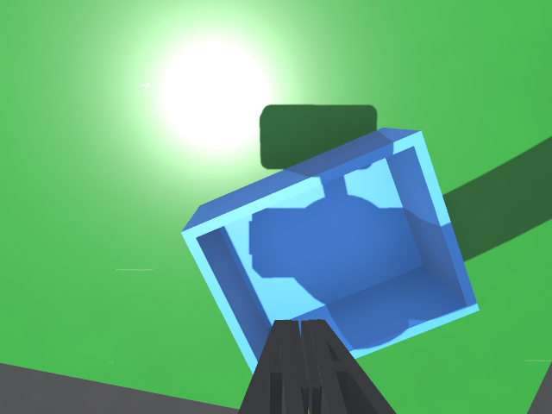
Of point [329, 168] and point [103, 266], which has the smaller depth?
point [329, 168]
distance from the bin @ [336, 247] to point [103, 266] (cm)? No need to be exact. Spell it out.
seventeen centimetres
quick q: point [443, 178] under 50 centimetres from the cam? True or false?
true
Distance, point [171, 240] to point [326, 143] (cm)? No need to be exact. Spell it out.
thirteen centimetres
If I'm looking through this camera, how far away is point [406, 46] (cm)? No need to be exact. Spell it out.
twenty-five centimetres
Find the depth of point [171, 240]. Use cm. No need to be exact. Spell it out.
twenty-seven centimetres
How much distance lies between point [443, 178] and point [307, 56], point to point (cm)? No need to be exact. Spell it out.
thirteen centimetres
